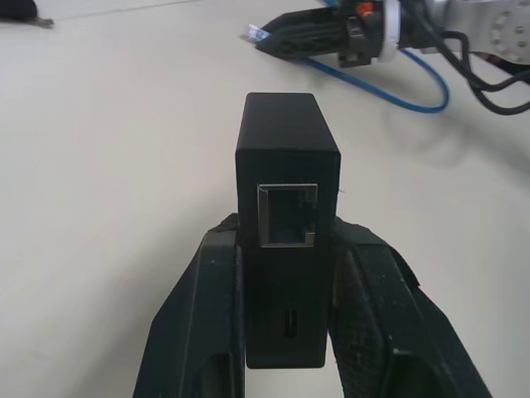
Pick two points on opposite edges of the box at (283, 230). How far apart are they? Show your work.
True size: about 1.8 cm
Edges: (238, 230), (332, 230)
Apparent size = 332 - 238 = 94 px
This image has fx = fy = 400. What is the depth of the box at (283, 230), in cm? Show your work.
Distance = focal length * true size / apparent size = 400 * 1.8 / 94 = 7.7 cm
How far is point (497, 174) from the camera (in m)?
0.340
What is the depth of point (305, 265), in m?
0.081
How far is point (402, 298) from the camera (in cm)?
6.4
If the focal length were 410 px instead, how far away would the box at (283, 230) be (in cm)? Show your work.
Distance = focal length * true size / apparent size = 410 * 1.8 / 94 = 7.9 cm
